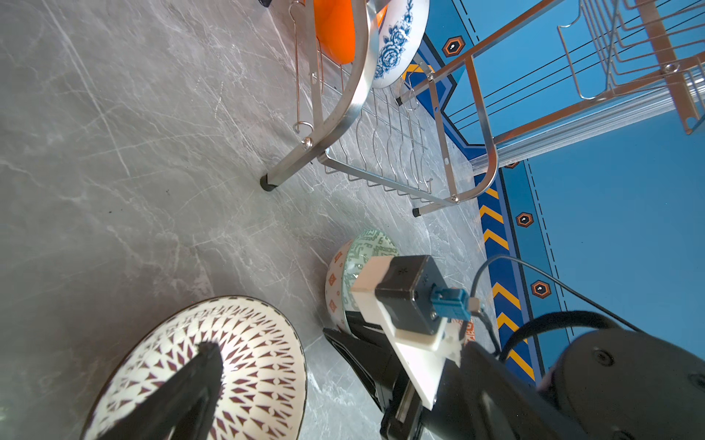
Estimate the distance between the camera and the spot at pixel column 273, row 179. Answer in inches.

9.4

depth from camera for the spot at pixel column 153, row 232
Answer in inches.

7.1

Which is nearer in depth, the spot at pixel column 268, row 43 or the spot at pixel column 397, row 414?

spot at pixel column 397, row 414

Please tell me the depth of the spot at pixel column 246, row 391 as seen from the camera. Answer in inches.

7.2

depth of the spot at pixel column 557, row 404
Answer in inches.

4.2

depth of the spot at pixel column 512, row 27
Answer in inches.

14.8

